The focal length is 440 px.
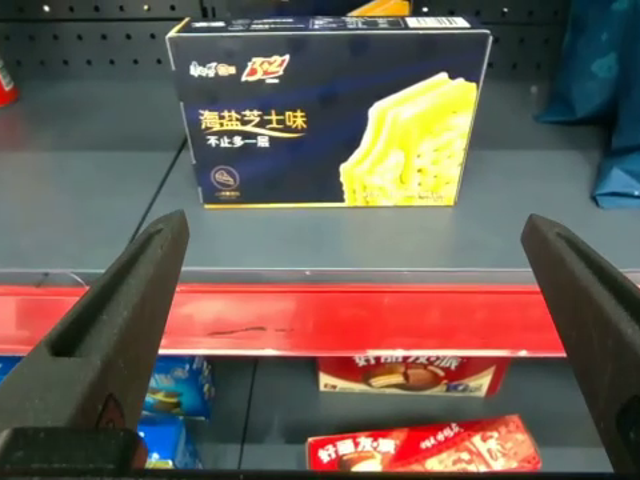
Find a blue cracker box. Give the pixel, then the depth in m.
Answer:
(330, 114), 0.306 m

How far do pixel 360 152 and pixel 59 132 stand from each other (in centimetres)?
31.6

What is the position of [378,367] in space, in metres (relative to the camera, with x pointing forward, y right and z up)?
(0.716, 0.096, -0.209)

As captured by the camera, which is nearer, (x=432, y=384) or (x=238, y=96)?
(x=238, y=96)

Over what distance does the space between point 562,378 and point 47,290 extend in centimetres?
78.6

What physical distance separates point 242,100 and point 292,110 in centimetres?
3.5

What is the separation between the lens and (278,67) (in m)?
0.286

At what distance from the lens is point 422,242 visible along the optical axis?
309mm

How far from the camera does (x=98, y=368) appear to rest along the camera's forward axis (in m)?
0.073

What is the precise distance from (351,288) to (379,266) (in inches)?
0.98

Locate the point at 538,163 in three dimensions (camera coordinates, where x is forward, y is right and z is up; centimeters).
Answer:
(38.2, 19.4, 6.8)

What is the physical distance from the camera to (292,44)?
0.277 m

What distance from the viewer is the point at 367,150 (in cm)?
32.3

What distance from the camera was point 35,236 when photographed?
1.023 ft

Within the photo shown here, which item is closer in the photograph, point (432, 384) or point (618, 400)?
point (618, 400)

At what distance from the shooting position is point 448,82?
290 mm

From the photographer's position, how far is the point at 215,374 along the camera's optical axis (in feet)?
2.545

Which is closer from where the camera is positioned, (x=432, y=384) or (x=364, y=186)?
(x=364, y=186)
